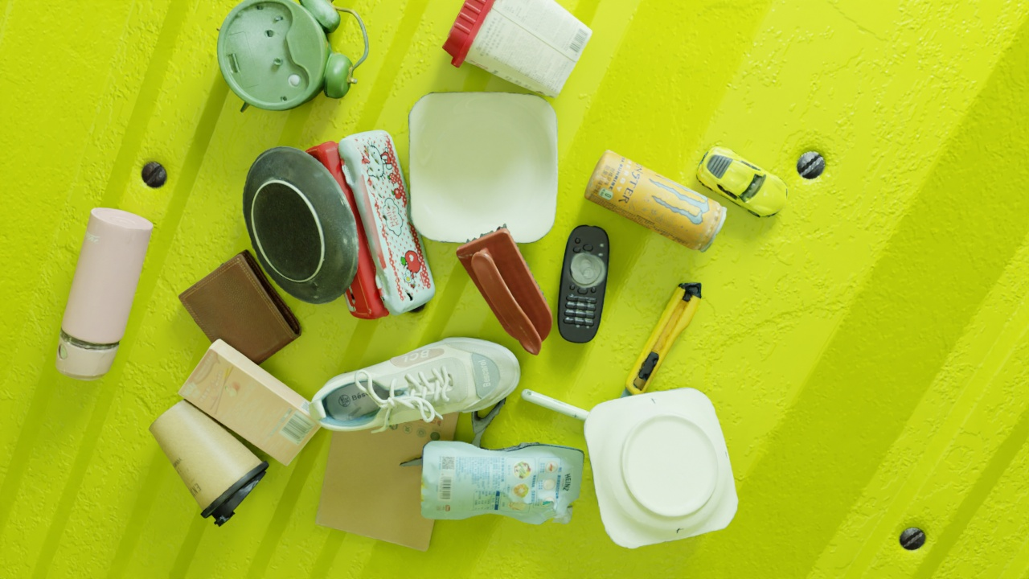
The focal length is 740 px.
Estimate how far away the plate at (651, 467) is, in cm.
81.7
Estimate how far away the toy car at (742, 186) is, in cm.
80.2
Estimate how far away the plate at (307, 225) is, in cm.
80.4
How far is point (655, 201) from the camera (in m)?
0.770
